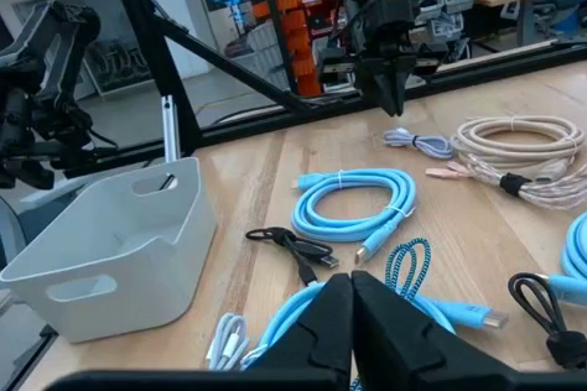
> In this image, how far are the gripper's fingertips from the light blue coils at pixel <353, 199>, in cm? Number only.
35.1
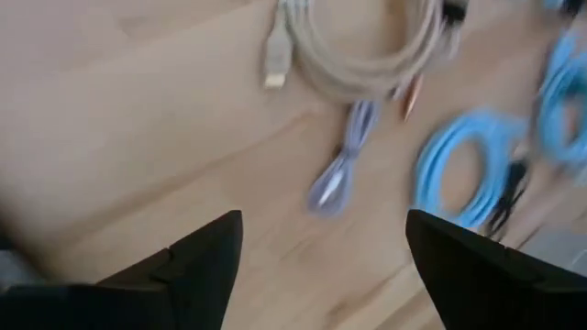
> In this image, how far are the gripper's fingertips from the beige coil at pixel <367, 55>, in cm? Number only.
18.6
